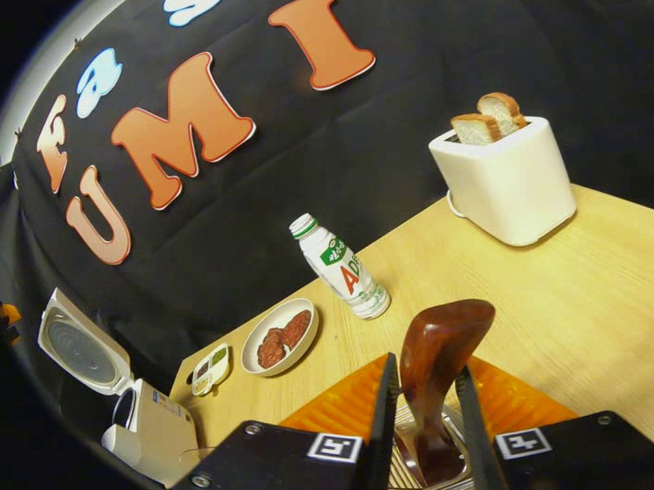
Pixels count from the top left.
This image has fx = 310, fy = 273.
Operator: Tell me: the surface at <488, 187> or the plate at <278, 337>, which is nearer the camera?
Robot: The surface at <488, 187> sits closer.
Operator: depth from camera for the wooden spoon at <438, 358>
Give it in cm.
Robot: Around 9.5 centimetres.
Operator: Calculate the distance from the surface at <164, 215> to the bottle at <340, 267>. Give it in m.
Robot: Best guess: 0.555 metres.
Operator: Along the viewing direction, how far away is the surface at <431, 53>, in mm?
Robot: About 512 millimetres.
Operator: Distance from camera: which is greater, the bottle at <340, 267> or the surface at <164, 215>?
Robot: The surface at <164, 215>.
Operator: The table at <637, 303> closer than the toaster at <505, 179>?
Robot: yes
